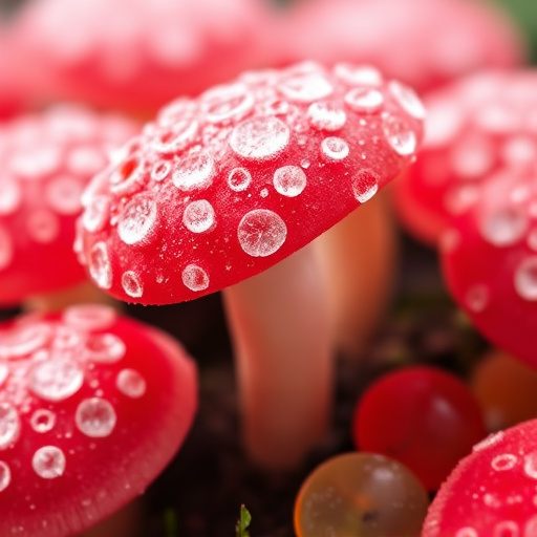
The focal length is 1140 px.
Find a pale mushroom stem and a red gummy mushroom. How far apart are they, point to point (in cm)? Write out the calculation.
Pale mushroom stem: at (282, 359), depth ≈ 10.1 cm
Red gummy mushroom: at (253, 220), depth ≈ 7.9 cm
Offset across the image ≈ 1.2 cm
Depth offset = 10.1 - 7.9 = 2.2 cm
Distance = √(offset across the image² + depth offset²) = √(1.2² + 2.2²) = 2.5 cm
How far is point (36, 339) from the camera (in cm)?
9.0
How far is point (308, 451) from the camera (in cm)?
10.4
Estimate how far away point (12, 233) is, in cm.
9.6
